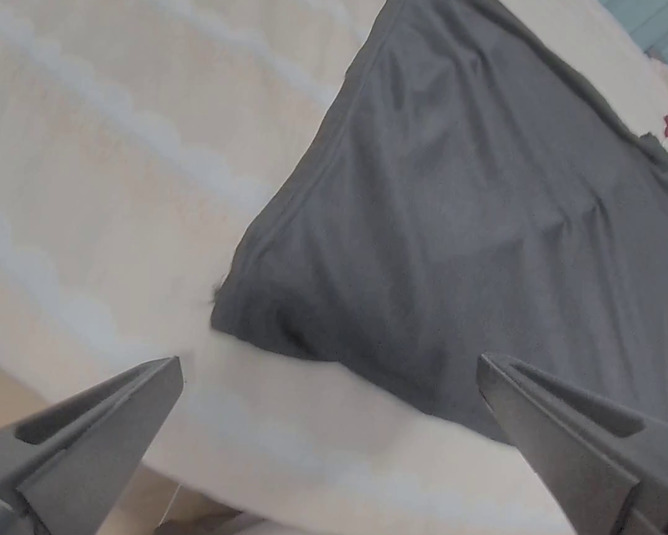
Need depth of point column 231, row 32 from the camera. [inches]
It's 5.8 inches away.
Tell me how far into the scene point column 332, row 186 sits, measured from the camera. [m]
About 0.146 metres from the camera.
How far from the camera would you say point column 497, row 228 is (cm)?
17.7 centimetres, roughly.
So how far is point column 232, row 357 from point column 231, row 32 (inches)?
My estimate is 6.7 inches.
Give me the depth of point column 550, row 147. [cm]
22.7 centimetres from the camera.
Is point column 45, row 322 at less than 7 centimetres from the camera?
no
